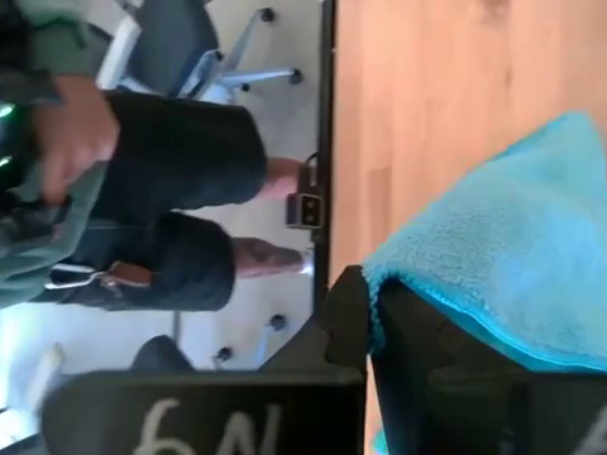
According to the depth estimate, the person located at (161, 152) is 0.764 metres from the camera.
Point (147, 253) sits 0.827 metres from the camera.
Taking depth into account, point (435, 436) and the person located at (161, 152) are 0.779 metres apart.
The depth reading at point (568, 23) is 0.385 metres.
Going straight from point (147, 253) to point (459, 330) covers 0.825 metres.
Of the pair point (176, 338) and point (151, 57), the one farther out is point (176, 338).
